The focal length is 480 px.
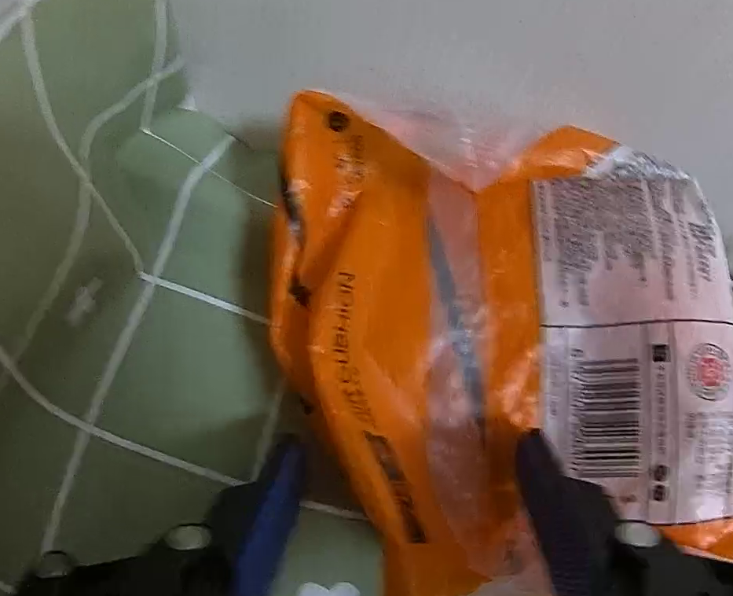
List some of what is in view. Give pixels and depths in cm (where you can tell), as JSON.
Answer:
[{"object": "orange bag", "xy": [436, 344], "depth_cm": 12.8}, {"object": "green checked cloth", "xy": [20, 329]}]

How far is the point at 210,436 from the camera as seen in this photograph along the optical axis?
0.123 m

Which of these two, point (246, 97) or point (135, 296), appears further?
point (246, 97)

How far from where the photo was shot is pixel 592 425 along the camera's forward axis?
11.4 cm

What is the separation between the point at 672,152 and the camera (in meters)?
0.156

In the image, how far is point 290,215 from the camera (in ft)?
0.445

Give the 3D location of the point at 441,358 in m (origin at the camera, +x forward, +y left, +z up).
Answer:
(0.127, -0.020, -0.016)

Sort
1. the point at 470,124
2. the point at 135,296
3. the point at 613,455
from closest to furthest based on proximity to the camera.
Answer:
1. the point at 613,455
2. the point at 135,296
3. the point at 470,124

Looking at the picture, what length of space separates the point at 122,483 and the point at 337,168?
0.355ft

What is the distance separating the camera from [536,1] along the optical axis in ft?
0.420

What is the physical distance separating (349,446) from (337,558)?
1.33 inches

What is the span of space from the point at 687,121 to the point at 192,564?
0.665ft

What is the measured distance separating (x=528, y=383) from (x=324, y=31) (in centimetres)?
13.2

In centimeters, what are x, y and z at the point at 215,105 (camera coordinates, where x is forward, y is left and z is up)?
(17.3, 6.0, 7.6)

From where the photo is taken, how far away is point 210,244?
15.3 centimetres

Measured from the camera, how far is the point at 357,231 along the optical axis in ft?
0.438

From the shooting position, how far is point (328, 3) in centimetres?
14.0

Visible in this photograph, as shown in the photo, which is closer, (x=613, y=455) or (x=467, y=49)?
(x=613, y=455)
